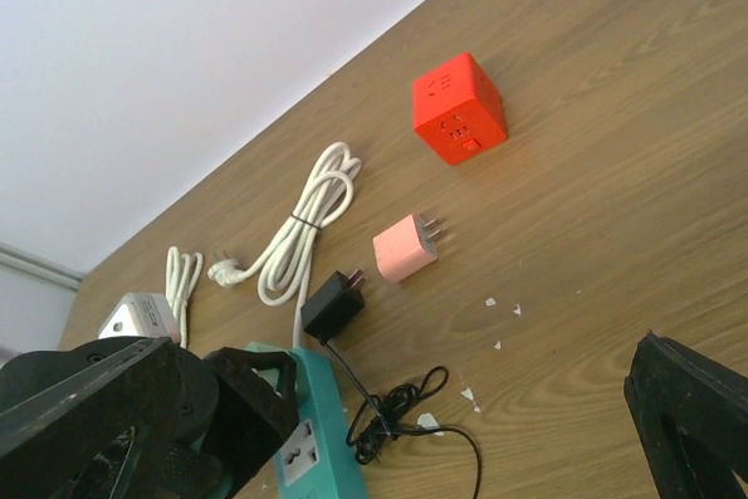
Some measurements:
Need the left-right offset of the red cube wrt the fingertips.
right 44 millimeters

Should the arm shift up or down, in the image from its camera, to be aimed at the teal power strip?
down

does the tool need to go right to center on the plug at (336, 301)
Return a boolean.
false

How far must the end effector move forward until its tips are level with the red cube?
313 millimeters

Should the jaws be shifted right to match up with the teal power strip? Return a boolean.
false

Along the gripper's pointing direction, would the teal power strip lie beyond a 67 millimeters advance? Return a boolean.
true

